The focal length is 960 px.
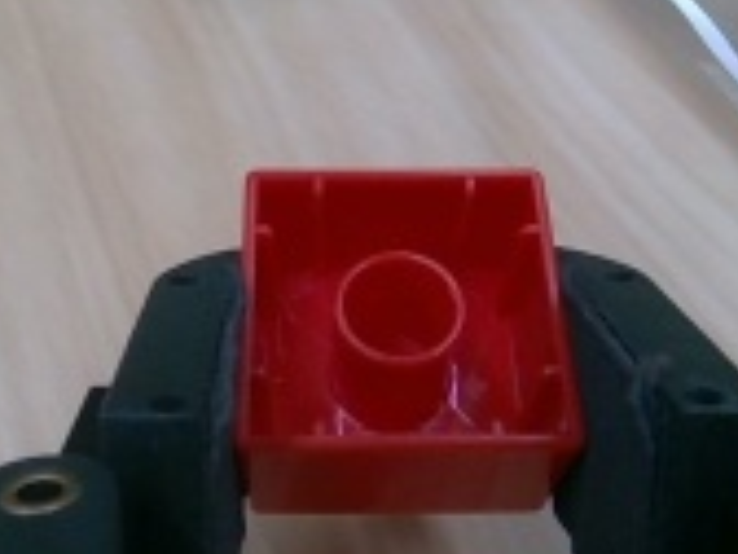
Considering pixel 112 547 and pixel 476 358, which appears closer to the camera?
pixel 112 547

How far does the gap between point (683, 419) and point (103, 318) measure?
0.314 feet

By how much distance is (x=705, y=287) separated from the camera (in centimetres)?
15.0

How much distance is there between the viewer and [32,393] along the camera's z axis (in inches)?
5.33

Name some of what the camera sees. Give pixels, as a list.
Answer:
- red brick (397, 336)

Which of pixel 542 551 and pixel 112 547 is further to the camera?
pixel 542 551

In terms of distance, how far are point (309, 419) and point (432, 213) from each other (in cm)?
2.7

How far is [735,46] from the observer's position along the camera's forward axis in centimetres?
17.7

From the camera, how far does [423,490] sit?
8.8 centimetres

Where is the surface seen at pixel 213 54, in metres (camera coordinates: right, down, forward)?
(-0.029, -0.041, 0.173)

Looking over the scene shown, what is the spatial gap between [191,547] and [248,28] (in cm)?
12.5

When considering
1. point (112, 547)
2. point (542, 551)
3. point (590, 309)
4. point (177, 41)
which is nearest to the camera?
point (112, 547)

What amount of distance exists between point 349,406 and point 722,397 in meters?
0.038

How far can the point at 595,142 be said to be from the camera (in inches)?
6.46

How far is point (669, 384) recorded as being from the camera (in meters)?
0.074

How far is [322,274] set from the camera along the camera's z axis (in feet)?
0.359

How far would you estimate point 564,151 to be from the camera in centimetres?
16.3

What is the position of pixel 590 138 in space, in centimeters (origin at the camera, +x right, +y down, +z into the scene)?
(3.8, -2.4, 16.5)
